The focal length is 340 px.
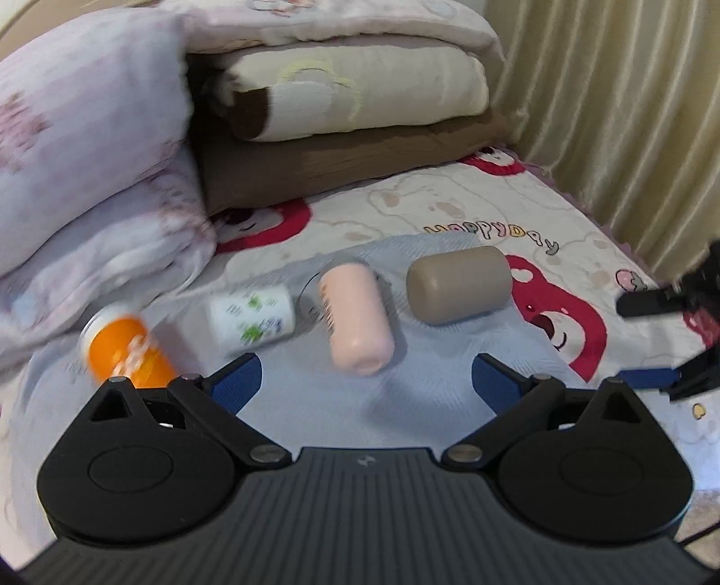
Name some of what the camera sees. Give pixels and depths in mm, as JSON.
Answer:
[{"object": "pink cup", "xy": [358, 326], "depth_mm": 302}, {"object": "bedsheet", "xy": [495, 212], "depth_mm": 571}, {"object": "blue-grey cloth", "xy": [405, 405], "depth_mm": 303}, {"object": "orange paper cup", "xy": [126, 356], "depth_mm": 234}, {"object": "taupe cup", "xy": [459, 290], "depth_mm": 334}, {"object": "curtain", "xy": [608, 113], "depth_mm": 670}]

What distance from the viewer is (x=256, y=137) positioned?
42.1 cm

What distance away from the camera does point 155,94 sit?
23.8 cm

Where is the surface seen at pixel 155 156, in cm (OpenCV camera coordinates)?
(-22.3, -13.1, 29.2)

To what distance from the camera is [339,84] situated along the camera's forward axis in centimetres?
41.6

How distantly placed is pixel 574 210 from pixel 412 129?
1.256ft

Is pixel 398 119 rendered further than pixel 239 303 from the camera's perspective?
Yes

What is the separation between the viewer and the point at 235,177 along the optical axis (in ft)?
1.46

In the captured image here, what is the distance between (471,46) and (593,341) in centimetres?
56.1

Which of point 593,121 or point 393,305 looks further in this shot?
point 593,121

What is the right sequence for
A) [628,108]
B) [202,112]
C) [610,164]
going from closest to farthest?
[202,112]
[628,108]
[610,164]

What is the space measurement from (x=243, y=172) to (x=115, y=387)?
0.43m

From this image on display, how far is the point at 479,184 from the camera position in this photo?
620 millimetres

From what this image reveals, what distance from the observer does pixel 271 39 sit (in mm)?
355

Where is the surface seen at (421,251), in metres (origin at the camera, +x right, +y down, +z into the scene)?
(0.079, -0.038, 0.450)

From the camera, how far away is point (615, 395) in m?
0.07

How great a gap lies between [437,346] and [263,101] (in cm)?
36.5

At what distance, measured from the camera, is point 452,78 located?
1.641 feet
